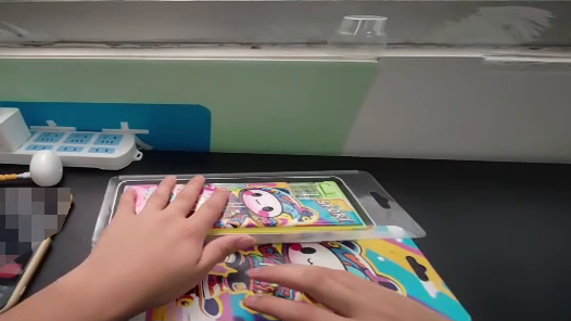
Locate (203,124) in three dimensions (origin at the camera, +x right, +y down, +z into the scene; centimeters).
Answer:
(-11.0, -6.5, 45.7)

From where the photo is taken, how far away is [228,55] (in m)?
0.398

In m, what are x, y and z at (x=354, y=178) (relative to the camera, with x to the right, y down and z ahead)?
(0.068, 0.024, 0.410)

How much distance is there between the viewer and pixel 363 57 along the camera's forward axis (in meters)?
0.413

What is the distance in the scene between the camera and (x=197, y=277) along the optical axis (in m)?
0.254

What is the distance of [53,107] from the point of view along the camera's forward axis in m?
0.396

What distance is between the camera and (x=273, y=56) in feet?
1.311

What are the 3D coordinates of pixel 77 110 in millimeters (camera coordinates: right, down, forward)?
(-275, -90, 403)

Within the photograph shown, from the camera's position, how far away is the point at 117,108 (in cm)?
41.5

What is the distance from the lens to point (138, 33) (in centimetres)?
40.3

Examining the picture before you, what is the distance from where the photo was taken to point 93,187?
14.73 inches

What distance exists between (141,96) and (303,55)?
20.9 cm

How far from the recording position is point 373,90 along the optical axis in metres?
0.445
